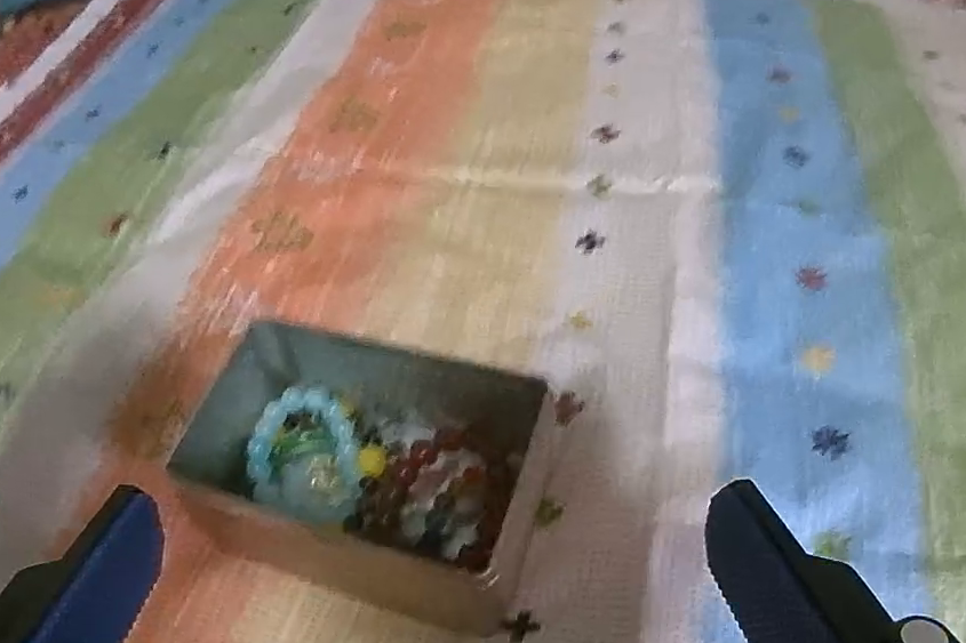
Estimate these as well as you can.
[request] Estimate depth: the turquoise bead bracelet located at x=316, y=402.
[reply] ~0.339 metres
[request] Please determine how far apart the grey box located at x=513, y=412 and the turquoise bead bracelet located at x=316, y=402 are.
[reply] ~0.103 metres
